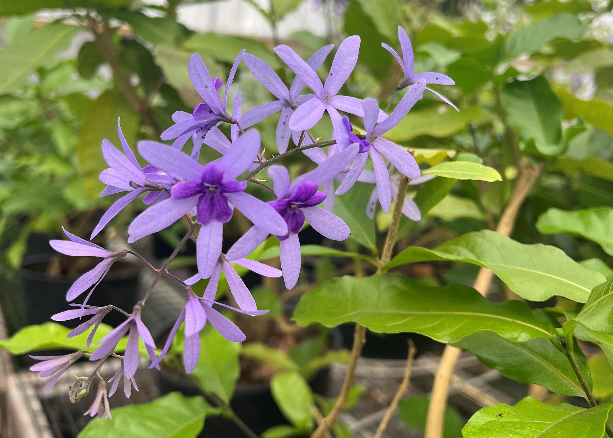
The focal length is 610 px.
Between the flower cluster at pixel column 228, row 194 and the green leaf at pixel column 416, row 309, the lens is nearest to the flower cluster.
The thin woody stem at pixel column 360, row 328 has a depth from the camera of 24 cm.
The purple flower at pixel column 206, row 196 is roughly 4 cm across.
